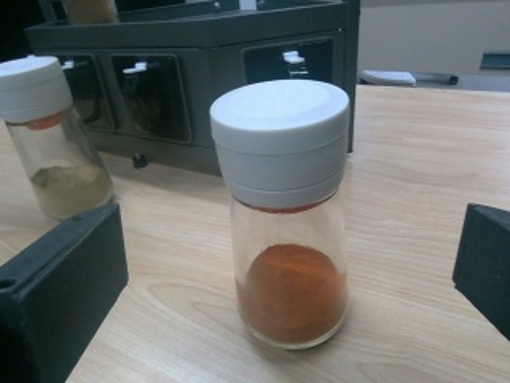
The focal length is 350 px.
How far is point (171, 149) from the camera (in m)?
0.347
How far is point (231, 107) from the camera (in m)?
0.131
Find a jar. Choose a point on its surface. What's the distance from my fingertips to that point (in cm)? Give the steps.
Where the fingertips would meet: at (286, 212), depth ≈ 11.2 cm
Jar: at (279, 120), depth ≈ 11.7 cm
Forward = object depth - fingertip depth = 11.7 - 11.2 = 0.5 cm
Right of the fingertips ≈ -0.2 cm
Down from the fingertips ≈ -3.1 cm
Straight-line distance = sqrt(forward^2 + right^2 + down^2) = sqrt(0.5^2 + (-0.2)^2 + (-3.1)^2) = 3.1 cm
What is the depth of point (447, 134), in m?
0.369
